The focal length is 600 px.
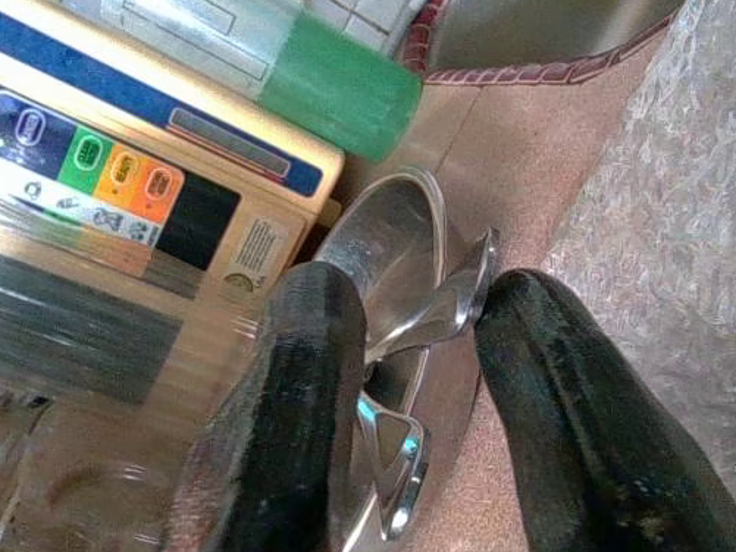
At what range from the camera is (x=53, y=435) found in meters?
0.277

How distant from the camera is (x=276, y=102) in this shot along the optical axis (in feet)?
1.095

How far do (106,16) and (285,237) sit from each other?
15.3 centimetres

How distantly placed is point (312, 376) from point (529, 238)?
0.128m

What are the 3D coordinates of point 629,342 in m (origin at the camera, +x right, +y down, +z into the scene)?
(0.048, 0.012, 0.107)

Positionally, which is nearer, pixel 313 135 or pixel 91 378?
pixel 91 378

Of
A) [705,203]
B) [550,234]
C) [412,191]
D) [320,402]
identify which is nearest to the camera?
[320,402]

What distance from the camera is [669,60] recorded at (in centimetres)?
12.6

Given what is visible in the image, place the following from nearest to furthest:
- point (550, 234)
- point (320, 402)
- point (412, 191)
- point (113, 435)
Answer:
point (320, 402) → point (550, 234) → point (412, 191) → point (113, 435)

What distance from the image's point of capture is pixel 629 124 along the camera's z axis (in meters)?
0.130

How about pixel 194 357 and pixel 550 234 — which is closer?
pixel 550 234

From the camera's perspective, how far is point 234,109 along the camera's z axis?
33.4 cm

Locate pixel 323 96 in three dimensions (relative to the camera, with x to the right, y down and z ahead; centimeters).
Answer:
(-2.5, -10.2, 33.3)

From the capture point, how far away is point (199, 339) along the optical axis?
329mm

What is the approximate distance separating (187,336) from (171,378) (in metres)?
0.023

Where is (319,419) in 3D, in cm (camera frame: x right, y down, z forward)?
(-0.5, 1.5, 6.4)

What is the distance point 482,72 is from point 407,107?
0.073 meters

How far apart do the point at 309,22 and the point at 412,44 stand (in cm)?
12.0

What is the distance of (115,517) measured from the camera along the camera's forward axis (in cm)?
26.0

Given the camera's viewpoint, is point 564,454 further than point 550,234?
No

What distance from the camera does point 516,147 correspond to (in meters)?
0.214

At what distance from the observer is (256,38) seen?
317 mm

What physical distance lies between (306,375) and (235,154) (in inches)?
11.53
